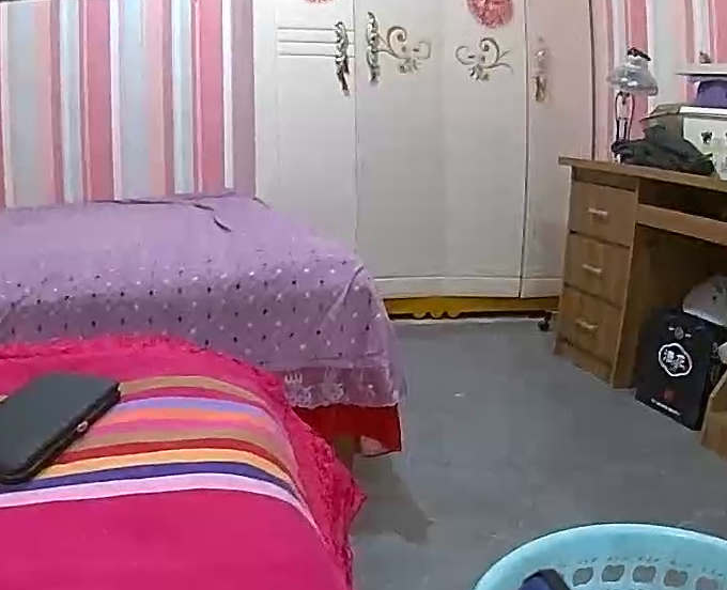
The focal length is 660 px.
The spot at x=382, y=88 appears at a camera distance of 8.6ft.
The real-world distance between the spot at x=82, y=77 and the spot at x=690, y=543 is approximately 10.1ft.
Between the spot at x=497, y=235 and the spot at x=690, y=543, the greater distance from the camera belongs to the spot at x=497, y=235.
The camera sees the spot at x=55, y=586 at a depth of 0.9ft.
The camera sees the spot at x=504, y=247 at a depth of 9.6ft.
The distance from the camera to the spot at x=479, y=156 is 9.2ft.
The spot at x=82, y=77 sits 9.1ft from the camera.
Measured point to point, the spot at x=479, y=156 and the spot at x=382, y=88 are 1.7ft apart.
